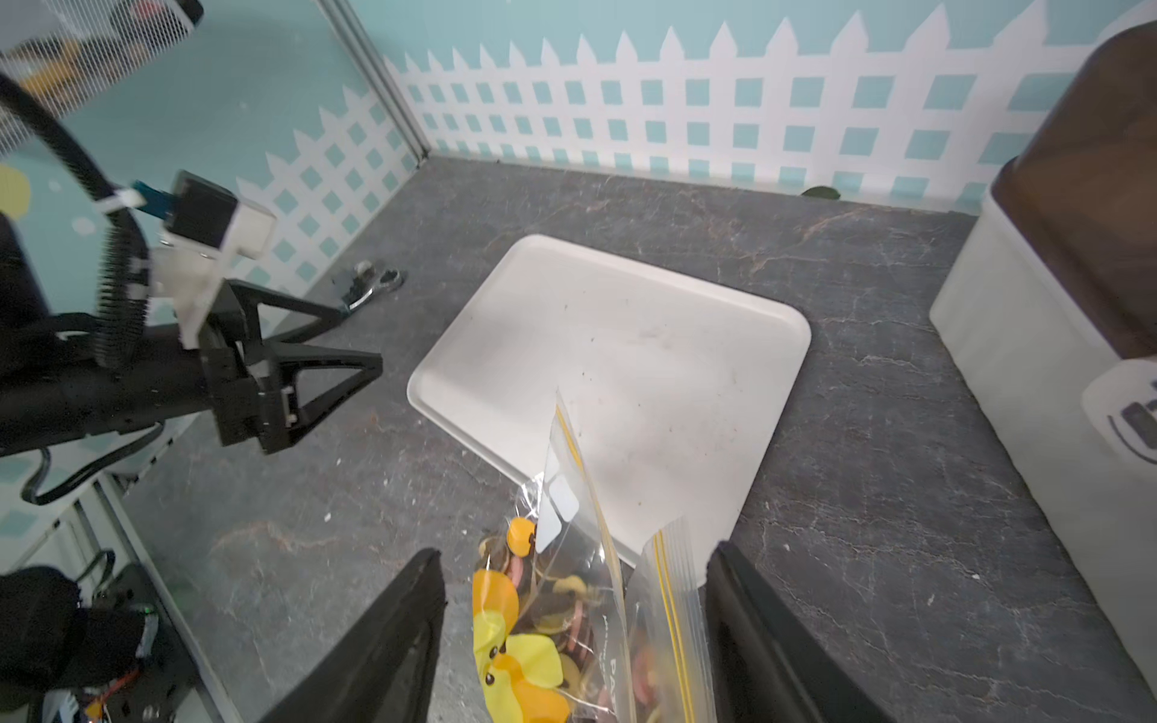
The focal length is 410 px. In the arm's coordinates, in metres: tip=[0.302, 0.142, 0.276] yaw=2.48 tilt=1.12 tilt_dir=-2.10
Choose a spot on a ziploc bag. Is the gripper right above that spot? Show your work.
Ziploc bag: at (552, 656)
Going straight down, the gripper lands at: (666, 644)
Error right in the picture ≈ -0.071 m
Error up in the picture ≈ -0.007 m
Picture right, in the arm's axes = (cos(yaw), sin(yaw)) = (cos(2.48), sin(2.48)) = (-0.789, 0.614)
Picture up, in the arm's axes = (-sin(yaw), cos(yaw)) = (-0.614, -0.789)
Move = error right · picture right + error up · picture up = -0.071 · (-0.789, 0.614) + (-0.007) · (-0.614, -0.789) = (0.060, -0.038) m
Goal = tip + move = (0.302, 0.142) + (0.060, -0.038) = (0.362, 0.104) m
Length of the move = √(0.060² + (-0.038)²) = 0.071 m
Lined up (within 0.02 m)? 0.071 ≥ 0.02, so no
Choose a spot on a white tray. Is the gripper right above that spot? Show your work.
White tray: at (669, 357)
Going straight down, the gripper lands at: (666, 644)
Error right in the picture ≈ 0.035 m
Error up in the picture ≈ 0.230 m
Picture right, in the arm's axes = (cos(yaw), sin(yaw)) = (cos(2.48), sin(2.48)) = (-0.789, 0.614)
Picture up, in the arm's axes = (-sin(yaw), cos(yaw)) = (-0.614, -0.789)
Move = error right · picture right + error up · picture up = 0.035 · (-0.789, 0.614) + 0.230 · (-0.614, -0.789) = (-0.169, -0.160) m
Goal = tip + move = (0.302, 0.142) + (-0.169, -0.160) = (0.133, -0.018) m
Length of the move = √((-0.169)² + (-0.160)²) = 0.233 m
Lined up (within 0.02 m)? 0.233 ≥ 0.02, so no
